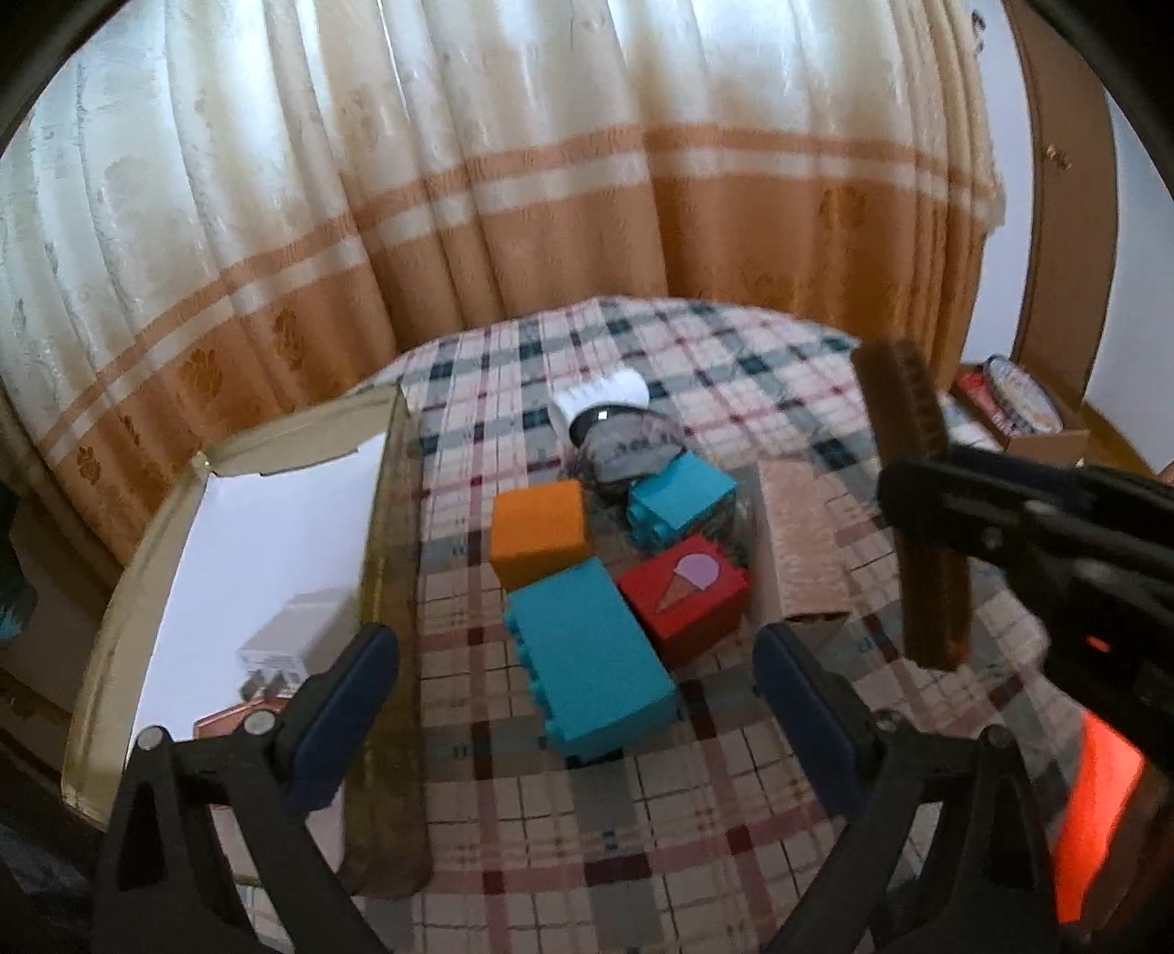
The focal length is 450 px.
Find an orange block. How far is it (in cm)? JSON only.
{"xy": [540, 533], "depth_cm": 17.6}
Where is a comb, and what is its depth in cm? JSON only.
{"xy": [906, 410], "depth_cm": 9.2}
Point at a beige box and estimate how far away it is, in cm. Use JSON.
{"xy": [799, 552], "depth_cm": 14.3}
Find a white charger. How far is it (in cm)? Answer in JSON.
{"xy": [293, 636], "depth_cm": 14.6}
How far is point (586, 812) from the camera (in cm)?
12.9
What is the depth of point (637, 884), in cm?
10.5
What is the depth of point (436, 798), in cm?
13.8
